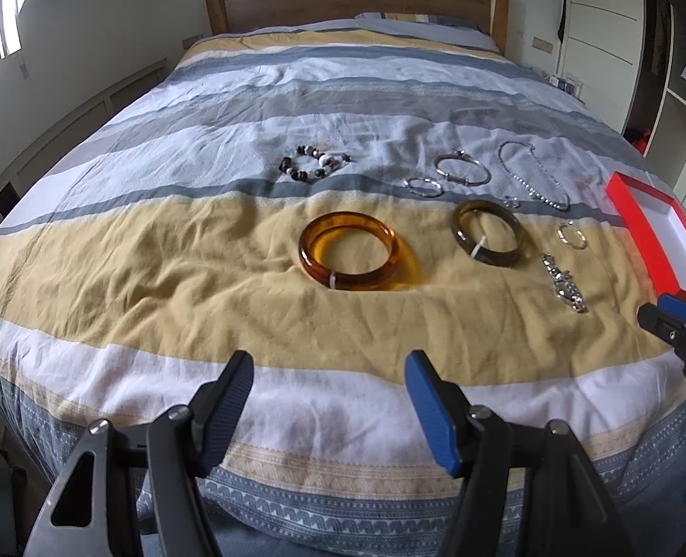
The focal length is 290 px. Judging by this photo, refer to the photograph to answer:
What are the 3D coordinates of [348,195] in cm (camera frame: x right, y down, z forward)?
(0.6, -7.6, 26.2)

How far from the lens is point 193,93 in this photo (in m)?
0.61

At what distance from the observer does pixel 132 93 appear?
1192mm

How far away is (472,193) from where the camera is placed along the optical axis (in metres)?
0.28

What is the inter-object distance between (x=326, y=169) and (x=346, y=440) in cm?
24.9

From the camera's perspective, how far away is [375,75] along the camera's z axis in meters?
0.56

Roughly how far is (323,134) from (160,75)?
2.06 metres

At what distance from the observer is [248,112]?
0.43 meters

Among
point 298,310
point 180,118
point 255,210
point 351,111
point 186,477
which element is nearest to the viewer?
point 186,477

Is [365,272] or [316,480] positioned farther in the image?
[365,272]

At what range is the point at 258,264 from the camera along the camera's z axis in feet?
0.71

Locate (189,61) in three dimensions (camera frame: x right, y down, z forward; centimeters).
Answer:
(-73.2, -105.9, 97.3)

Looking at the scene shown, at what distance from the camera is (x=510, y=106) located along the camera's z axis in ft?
1.49

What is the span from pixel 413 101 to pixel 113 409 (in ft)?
1.89

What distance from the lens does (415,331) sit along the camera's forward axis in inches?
6.93

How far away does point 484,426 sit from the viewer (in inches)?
2.66

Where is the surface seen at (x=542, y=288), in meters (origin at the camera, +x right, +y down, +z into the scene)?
(0.167, 0.008, 0.202)

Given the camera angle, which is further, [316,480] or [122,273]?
[122,273]

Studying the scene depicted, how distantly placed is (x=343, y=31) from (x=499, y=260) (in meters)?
1.42

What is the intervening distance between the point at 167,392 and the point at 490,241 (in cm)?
27.4

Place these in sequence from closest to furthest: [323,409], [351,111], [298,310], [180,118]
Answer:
1. [323,409]
2. [298,310]
3. [351,111]
4. [180,118]

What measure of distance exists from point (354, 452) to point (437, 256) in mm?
158

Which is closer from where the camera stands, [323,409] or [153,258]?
[323,409]
